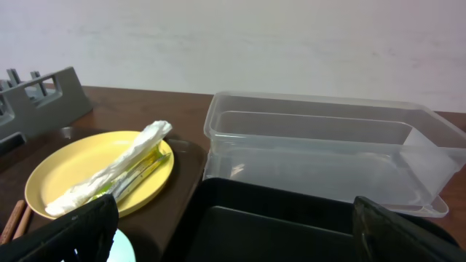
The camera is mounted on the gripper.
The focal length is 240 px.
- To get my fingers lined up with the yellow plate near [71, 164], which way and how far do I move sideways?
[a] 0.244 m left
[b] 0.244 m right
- a
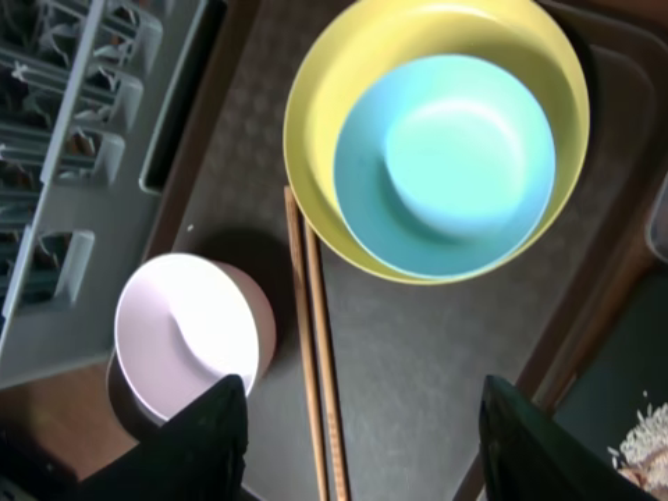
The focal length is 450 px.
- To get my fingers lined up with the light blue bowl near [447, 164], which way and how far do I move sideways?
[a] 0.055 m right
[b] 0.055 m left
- a
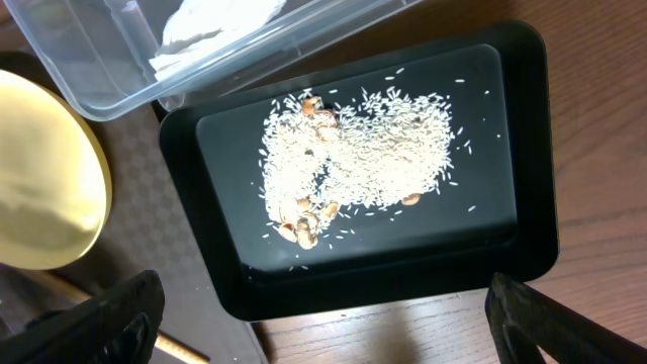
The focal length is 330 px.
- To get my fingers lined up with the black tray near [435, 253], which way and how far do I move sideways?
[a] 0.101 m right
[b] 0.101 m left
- a
